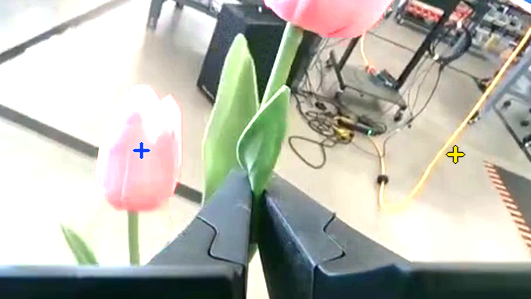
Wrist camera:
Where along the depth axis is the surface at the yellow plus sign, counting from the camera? 2.92 meters
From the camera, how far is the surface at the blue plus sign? 0.13 meters
